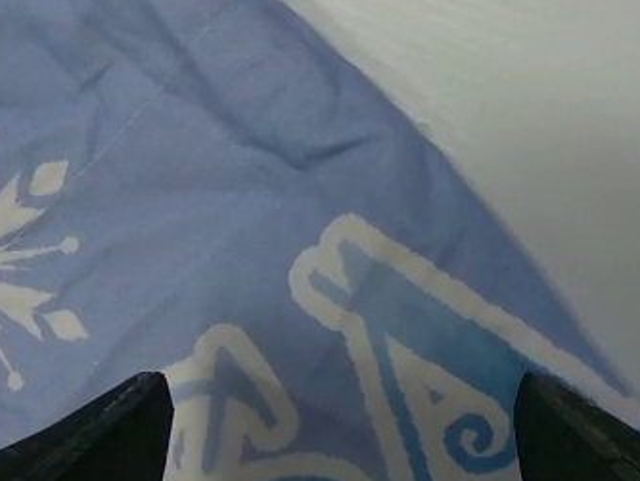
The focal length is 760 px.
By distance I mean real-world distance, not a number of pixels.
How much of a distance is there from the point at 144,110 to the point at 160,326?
1.88 inches

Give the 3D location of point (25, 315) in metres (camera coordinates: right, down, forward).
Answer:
(-0.067, 0.017, 0.173)

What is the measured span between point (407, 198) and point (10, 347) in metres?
0.10

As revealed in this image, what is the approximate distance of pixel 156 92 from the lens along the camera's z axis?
0.17 meters

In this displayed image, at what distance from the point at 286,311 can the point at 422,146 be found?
0.04m

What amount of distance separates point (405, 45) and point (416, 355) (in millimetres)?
65

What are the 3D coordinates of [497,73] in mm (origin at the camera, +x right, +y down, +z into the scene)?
(37, -34, 156)

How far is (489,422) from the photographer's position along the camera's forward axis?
0.16 m

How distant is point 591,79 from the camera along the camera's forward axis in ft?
0.50

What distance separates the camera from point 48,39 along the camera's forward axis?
0.17 metres

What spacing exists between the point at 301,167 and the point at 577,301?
0.210 ft

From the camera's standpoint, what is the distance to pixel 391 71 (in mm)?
160

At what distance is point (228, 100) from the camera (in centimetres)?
16.5

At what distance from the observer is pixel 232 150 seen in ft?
0.54

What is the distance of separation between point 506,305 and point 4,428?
0.12 m

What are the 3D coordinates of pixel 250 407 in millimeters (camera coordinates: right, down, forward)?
(-15, 37, 164)

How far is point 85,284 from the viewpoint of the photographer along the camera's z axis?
6.73 inches

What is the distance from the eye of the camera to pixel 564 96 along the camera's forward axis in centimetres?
15.4
